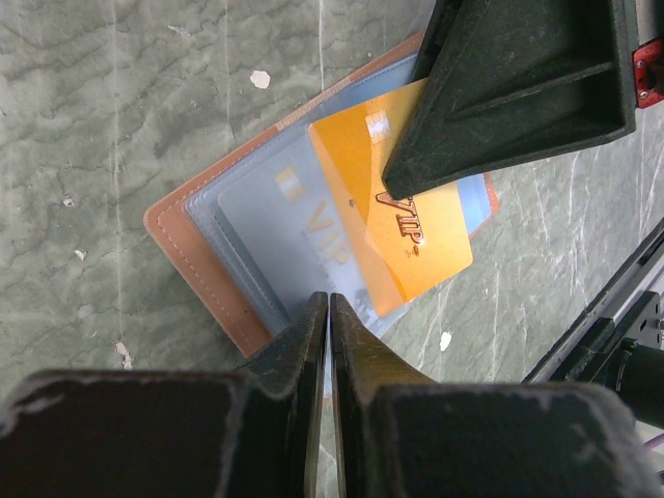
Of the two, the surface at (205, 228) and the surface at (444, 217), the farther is the surface at (444, 217).
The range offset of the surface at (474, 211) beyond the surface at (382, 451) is 0.16 meters.
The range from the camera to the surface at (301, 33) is 0.15 meters.
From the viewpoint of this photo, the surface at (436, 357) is 0.22 meters away.
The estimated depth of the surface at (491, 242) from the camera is 0.24 meters.
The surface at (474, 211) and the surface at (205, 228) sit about 0.13 meters from each other.
